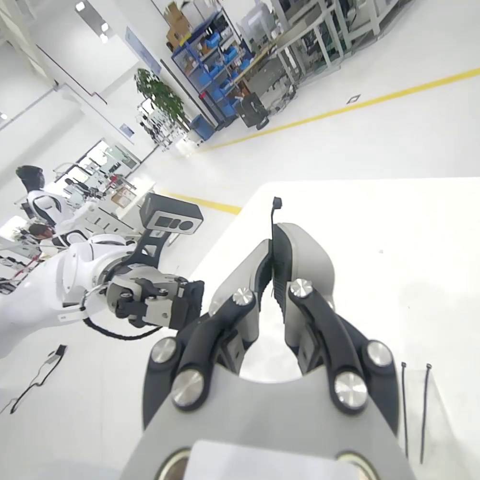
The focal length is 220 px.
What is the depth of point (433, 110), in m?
1.509
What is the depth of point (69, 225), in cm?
218.3
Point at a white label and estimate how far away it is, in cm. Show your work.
Pixel: (224, 474)
Opposite edges: (185, 473), (357, 473)
Span in pixels = 357 - 185 = 172 px
True span: about 3.6 cm
Distance = focal length * true span / span in pixels = 220 * 3.6 / 172 = 4.6 cm
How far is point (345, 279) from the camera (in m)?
0.389
